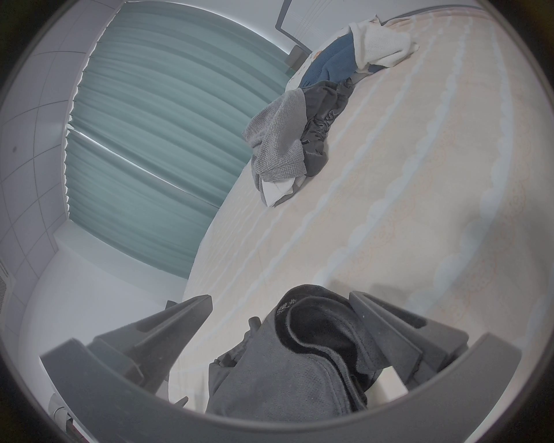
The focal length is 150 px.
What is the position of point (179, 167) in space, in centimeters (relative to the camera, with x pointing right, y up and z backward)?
(-99.8, 55.7, -132.7)

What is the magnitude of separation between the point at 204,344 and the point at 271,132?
0.516 meters

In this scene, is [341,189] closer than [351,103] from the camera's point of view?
Yes

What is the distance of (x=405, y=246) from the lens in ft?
0.295

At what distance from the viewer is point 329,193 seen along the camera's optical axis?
0.619ft

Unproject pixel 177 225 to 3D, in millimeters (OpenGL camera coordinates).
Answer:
(-1268, -41, -1697)

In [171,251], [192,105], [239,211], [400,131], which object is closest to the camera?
[400,131]

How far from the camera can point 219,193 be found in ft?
5.169

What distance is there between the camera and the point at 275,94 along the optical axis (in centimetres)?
112.1

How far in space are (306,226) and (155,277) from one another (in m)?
2.791

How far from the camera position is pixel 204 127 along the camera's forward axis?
1168 mm

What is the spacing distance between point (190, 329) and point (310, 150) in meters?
0.256

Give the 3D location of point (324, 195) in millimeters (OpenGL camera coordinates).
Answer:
(65, 36, -197)

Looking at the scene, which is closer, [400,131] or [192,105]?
[400,131]

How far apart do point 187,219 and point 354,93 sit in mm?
1938

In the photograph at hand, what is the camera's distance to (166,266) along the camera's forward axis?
2071 millimetres

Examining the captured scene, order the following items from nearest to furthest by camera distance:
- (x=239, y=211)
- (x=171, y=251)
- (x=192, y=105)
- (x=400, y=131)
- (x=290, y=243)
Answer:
1. (x=400, y=131)
2. (x=290, y=243)
3. (x=239, y=211)
4. (x=192, y=105)
5. (x=171, y=251)

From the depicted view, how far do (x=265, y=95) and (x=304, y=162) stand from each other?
1382 mm

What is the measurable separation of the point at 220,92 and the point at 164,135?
2.202ft

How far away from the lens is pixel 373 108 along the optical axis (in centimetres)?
17.5

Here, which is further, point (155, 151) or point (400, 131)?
point (155, 151)

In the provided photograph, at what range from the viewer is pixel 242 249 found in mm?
356

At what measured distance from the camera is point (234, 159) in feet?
4.607
